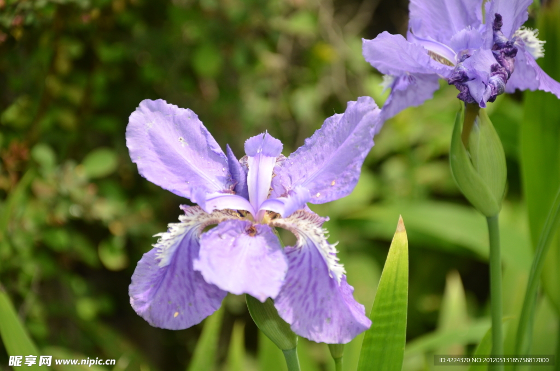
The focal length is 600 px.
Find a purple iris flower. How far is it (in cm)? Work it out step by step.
Location: (249, 220)
Opposite edges: (130, 157), (334, 247)
Apparent span = √((334 − 130)² + (247 − 157)²) = 223 px
True span ≈ 8.1 cm
Distance from the camera = focal length × true span / apparent span = 600 × 8.1 / 223 = 21.8 cm
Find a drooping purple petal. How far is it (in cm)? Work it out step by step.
Location: (317, 286)
Opposite edges: (295, 212), (334, 342)
Apparent span = √((334 − 295)² + (342 − 212)²) = 136 px
True span ≈ 4.8 cm
Distance from the camera = focal length × true span / apparent span = 600 × 4.8 / 136 = 21.2 cm
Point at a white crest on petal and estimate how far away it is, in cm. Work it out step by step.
Location: (184, 227)
Opposite edges: (156, 253), (228, 209)
Apparent span = √((228 − 156)² + (253 − 209)²) = 84 px
True span ≈ 3.1 cm
Distance from the camera = focal length × true span / apparent span = 600 × 3.1 / 84 = 22.1 cm
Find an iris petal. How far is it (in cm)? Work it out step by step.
Location: (176, 276)
Opposite edges: (161, 327), (197, 206)
Apparent span = √((197 − 161)² + (327 − 206)²) = 126 px
True span ≈ 4.6 cm
Distance from the camera = focal length × true span / apparent span = 600 × 4.6 / 126 = 21.9 cm
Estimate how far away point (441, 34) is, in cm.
27.2
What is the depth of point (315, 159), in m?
0.226
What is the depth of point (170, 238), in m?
0.222
